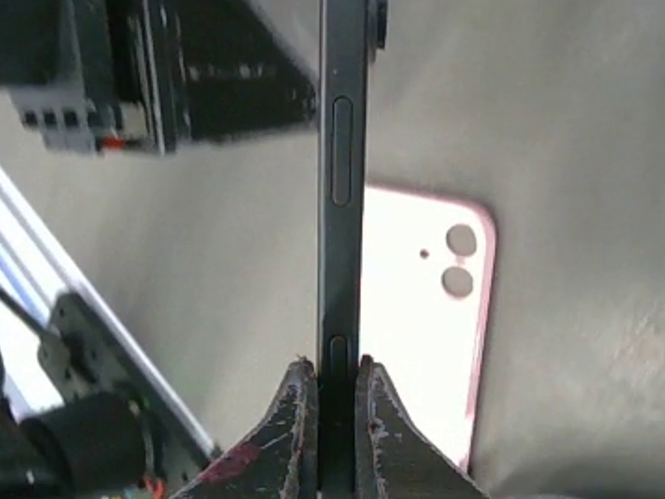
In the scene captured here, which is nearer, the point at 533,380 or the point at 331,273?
the point at 331,273

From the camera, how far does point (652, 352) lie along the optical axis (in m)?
0.26

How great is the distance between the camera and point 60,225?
0.49 meters

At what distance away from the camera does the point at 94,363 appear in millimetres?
467

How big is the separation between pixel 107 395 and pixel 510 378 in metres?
0.25

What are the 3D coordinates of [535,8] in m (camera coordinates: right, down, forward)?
(0.074, -0.088, 0.267)

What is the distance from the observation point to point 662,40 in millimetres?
241

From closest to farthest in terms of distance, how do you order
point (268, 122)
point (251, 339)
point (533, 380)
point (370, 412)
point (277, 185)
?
point (370, 412)
point (268, 122)
point (533, 380)
point (277, 185)
point (251, 339)

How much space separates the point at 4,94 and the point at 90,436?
0.25m

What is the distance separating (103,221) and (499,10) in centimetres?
28.0

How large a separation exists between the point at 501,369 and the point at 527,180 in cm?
7.8

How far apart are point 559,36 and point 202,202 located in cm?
20.7

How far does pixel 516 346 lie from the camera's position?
0.953 ft

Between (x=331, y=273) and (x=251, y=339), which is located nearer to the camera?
(x=331, y=273)

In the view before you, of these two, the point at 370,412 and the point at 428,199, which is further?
the point at 428,199

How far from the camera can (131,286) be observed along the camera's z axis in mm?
447

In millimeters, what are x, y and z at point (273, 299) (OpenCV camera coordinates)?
(-30, 26, 372)

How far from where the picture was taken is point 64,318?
481 millimetres

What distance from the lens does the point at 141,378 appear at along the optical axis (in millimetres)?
448

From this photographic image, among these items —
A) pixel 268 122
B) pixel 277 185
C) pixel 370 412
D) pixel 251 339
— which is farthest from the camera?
pixel 251 339

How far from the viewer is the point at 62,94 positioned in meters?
0.23

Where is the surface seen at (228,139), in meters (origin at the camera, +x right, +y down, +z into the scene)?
(-0.034, -0.036, 0.247)

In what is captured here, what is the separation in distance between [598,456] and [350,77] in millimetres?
218
